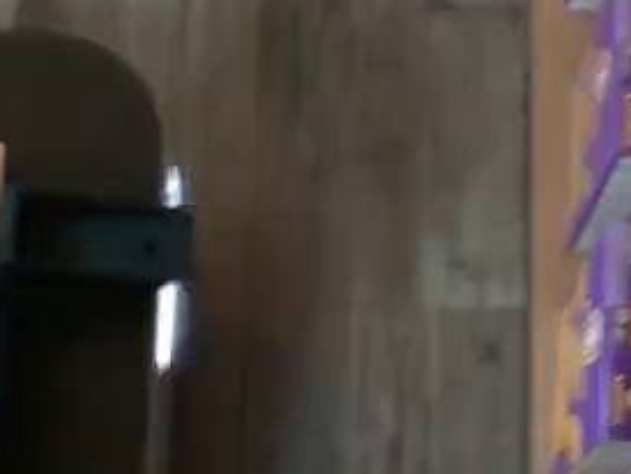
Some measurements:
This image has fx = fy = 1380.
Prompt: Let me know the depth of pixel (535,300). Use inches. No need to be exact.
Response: around 42 in

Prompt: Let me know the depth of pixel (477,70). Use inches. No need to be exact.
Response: around 47 in

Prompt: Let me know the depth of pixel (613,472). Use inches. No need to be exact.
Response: around 36 in

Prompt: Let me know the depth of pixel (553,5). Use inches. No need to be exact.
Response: around 45 in

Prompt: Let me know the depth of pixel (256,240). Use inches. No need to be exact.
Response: around 45 in

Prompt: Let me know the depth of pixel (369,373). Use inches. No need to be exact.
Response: around 44 in

